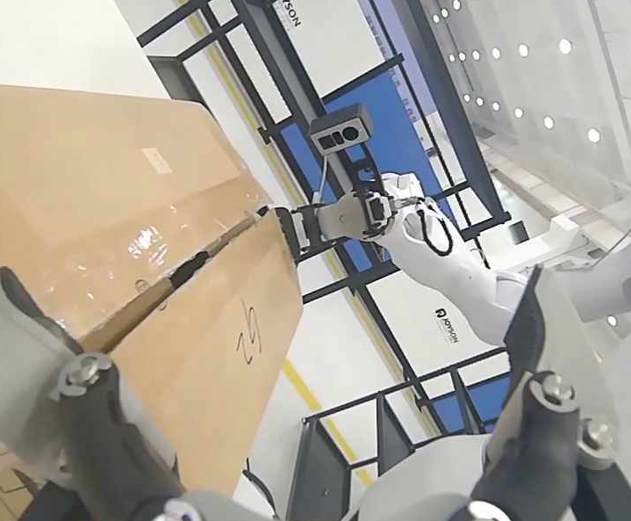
What's the as-the-crow-flies distance from the surface at column 510, row 129 to the surface at column 103, row 106? I need it in millimeters. Answer in JSON. -> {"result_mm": 6962}
What's the as-the-crow-flies distance from the surface at column 596, row 194 to the surface at column 282, row 63? I need it in millimeters. Answer in JSON. -> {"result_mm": 5866}
What's the as-the-crow-flies distance from the surface at column 529, row 323 to the surface at column 369, row 126? I need it in millimeters. Answer in JSON. -> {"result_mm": 389}
Work out how far the surface at column 529, row 323 is from the camera's viewpoint. I need it in millimeters. Answer in JSON. -> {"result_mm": 102}
What's the camera depth reading for the surface at column 596, row 194? I need it in millimeters. Answer in JSON. -> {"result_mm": 5470}
